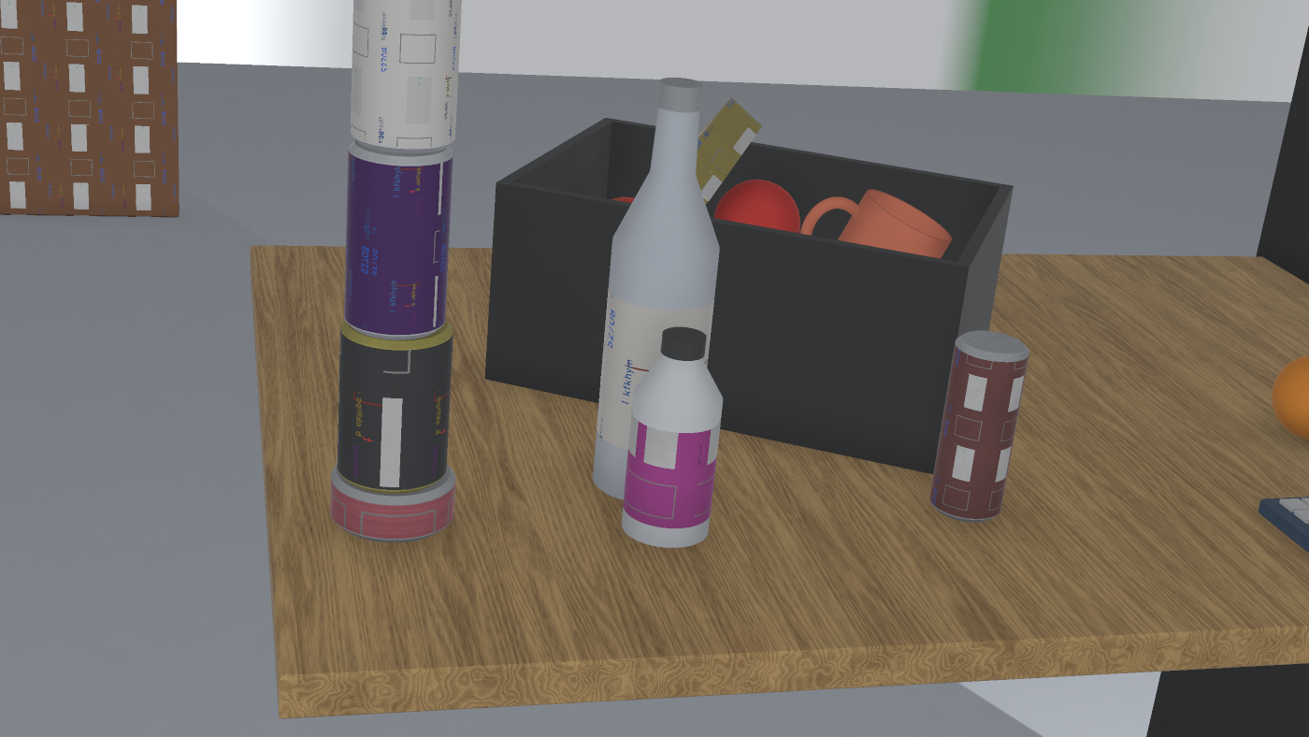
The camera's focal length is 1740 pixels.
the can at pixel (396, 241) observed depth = 1.09 m
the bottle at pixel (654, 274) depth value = 1.20 m
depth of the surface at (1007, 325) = 1.69 m
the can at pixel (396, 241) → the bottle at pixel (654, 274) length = 0.19 m
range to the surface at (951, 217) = 1.54 m
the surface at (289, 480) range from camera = 1.25 m
